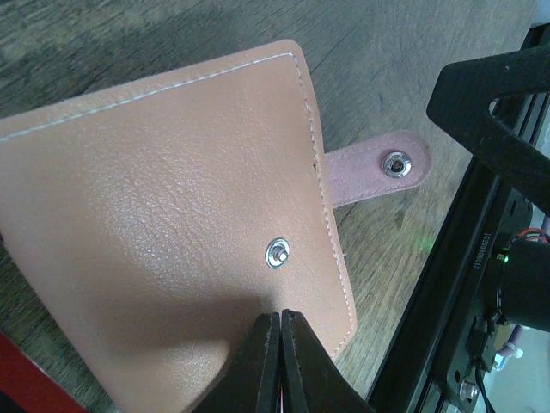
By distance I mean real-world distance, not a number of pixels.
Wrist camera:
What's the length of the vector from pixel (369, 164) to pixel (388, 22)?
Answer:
3.4 inches
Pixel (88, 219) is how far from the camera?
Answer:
2.5 inches
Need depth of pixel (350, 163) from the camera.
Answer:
4.7 inches
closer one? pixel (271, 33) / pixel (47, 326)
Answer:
pixel (47, 326)
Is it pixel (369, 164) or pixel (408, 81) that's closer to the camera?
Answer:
pixel (369, 164)
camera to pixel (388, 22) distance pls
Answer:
6.3 inches
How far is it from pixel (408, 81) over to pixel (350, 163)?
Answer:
3.4 inches
